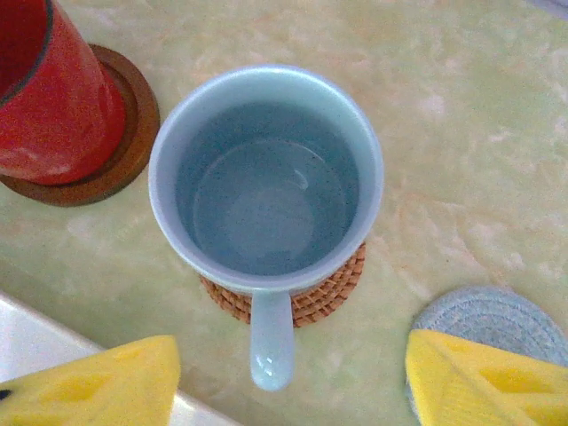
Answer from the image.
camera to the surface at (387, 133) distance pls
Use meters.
0.237 meters
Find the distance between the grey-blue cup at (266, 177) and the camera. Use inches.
8.5 inches
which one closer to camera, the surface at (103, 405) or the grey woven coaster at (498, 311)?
the surface at (103, 405)
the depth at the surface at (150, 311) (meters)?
0.208 meters
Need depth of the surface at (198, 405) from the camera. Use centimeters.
19.5 centimeters
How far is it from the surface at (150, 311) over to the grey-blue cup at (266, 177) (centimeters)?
10.8 centimeters
